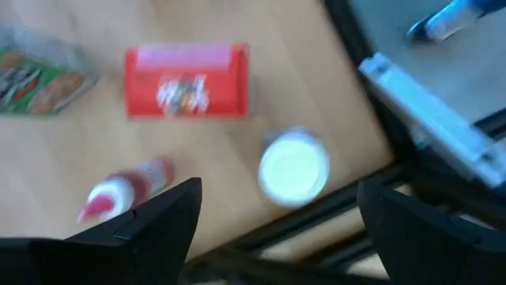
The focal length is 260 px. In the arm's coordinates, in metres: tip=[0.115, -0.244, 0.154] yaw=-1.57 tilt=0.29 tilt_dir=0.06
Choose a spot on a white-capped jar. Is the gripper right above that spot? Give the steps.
White-capped jar: pixel (293, 167)
Going straight down, the gripper lands at: (273, 169)
Offset right in the picture ≈ 0.013 m
Offset up in the picture ≈ 0.001 m
Picture right, in the arm's axes = (cos(yaw), sin(yaw)) = (cos(-1.57), sin(-1.57)) = (0.001, -1.000)
Picture up, in the arm's axes = (-sin(yaw), cos(yaw)) = (1.000, 0.001)
Move = offset right × picture right + offset up × picture up = 0.013 × (0.001, -1.000) + 0.001 × (1.000, 0.001) = (0.001, -0.013) m
Target = tip + move = (0.115, -0.244) + (0.001, -0.013) = (0.116, -0.257) m
Distance to move = √(0.001² + (-0.013)²) = 0.013 m
Lined up (within 0.02 m)? 0.013 < 0.02, so yes
